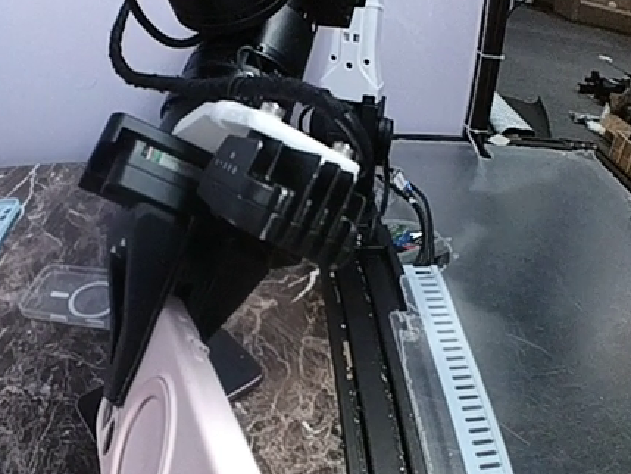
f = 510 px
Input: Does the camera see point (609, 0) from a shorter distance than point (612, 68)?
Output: no
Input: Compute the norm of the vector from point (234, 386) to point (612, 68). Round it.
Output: 559 centimeters
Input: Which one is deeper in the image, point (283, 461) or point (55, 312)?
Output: point (55, 312)
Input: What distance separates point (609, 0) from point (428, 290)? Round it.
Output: 753 centimeters
